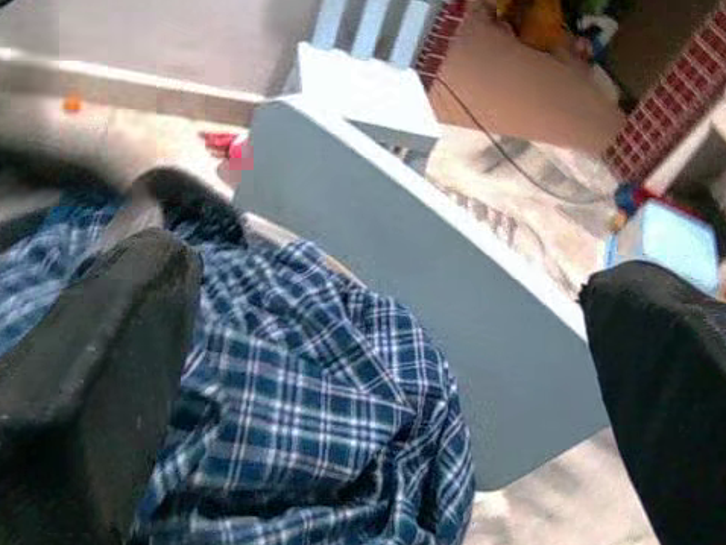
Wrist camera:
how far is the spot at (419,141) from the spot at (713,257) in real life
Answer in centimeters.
77.3 cm.
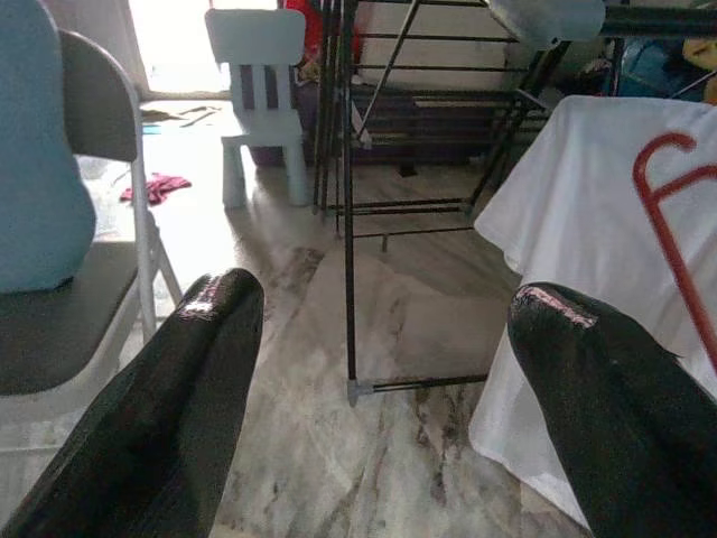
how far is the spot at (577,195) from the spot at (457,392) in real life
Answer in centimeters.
59.8 cm.
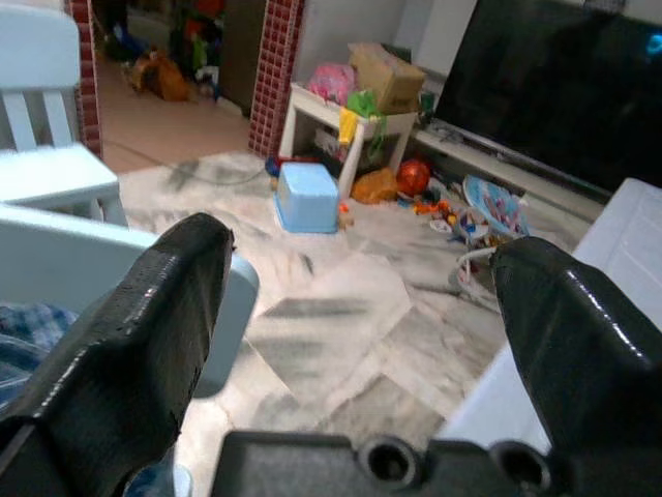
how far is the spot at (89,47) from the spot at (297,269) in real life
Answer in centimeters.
84.2 cm.
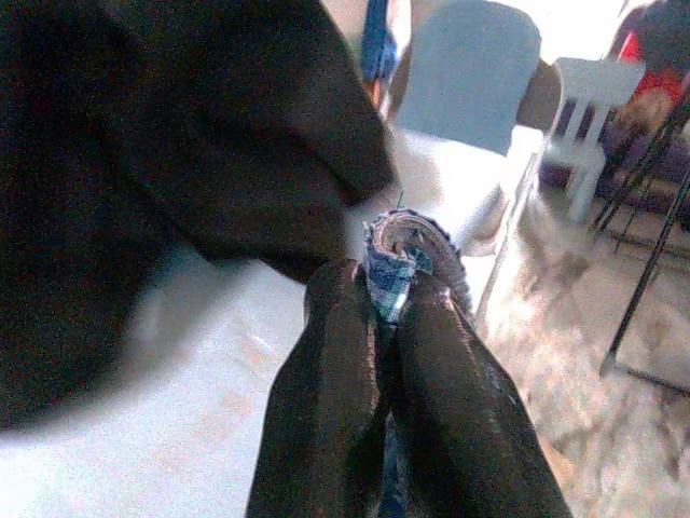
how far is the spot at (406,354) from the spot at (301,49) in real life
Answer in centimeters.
19.4 cm.
